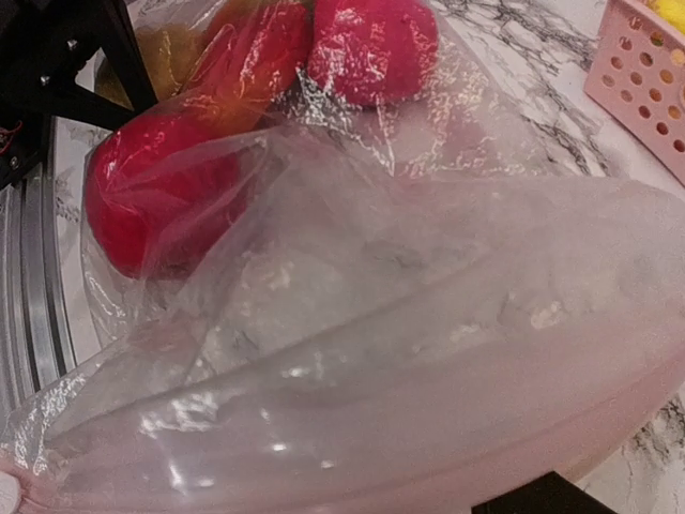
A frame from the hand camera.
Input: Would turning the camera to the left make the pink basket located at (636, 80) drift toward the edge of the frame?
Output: yes
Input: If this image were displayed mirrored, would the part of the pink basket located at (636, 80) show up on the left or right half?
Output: left
